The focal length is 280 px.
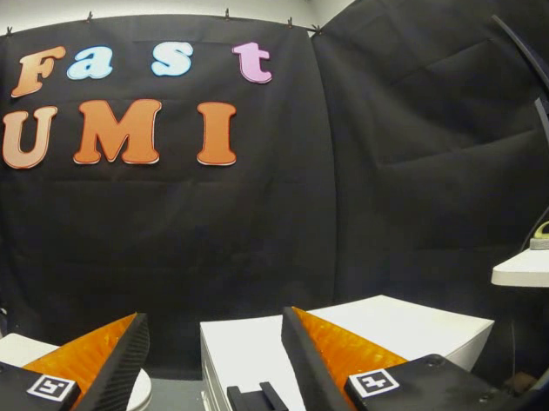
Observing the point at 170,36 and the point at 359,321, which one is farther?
the point at 170,36

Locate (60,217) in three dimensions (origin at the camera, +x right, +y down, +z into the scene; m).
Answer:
(-0.888, 0.064, 0.953)

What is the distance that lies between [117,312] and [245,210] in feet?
2.526

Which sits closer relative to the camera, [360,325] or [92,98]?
[360,325]

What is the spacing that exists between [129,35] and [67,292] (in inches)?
57.78

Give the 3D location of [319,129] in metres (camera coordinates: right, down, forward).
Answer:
(0.232, -0.419, 1.346)

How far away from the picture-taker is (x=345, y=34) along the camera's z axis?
4.023 feet

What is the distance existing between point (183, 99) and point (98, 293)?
1.053 meters

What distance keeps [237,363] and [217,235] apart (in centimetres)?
76.6

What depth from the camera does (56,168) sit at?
947mm

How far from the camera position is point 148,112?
1075 millimetres

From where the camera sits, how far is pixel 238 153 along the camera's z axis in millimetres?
1205

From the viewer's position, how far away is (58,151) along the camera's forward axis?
0.947m

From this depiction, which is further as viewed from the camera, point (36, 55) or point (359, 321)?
point (36, 55)

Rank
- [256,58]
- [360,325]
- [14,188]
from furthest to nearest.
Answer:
[256,58], [14,188], [360,325]

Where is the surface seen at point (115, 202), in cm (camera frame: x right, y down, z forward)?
(-64.2, -1.5, 103.1)

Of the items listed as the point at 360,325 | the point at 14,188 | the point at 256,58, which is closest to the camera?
the point at 360,325

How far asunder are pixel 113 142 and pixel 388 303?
122.4 centimetres

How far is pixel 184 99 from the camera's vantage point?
1132 mm

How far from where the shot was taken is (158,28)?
1.096 metres

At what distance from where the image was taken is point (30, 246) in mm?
891

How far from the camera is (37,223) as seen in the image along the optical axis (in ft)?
2.983

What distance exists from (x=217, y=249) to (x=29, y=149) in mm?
1022
